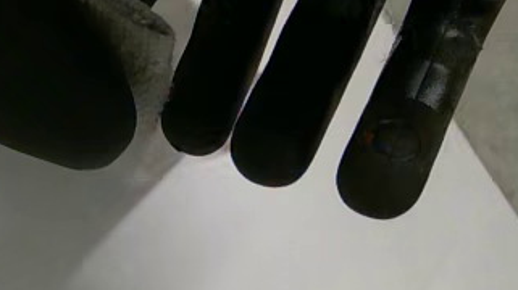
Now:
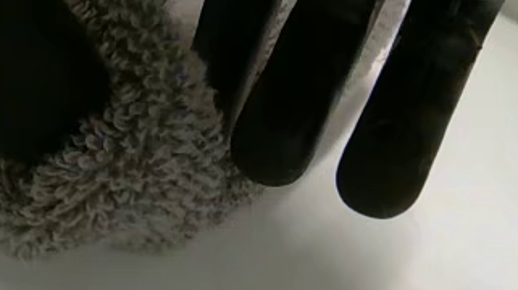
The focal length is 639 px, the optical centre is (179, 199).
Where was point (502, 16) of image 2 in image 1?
out of view
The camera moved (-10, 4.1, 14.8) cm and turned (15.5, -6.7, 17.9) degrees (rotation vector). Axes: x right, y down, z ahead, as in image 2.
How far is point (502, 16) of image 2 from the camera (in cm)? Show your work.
Match in image 1: out of view, so can't triangulate
Depth ≈ 60.6 cm
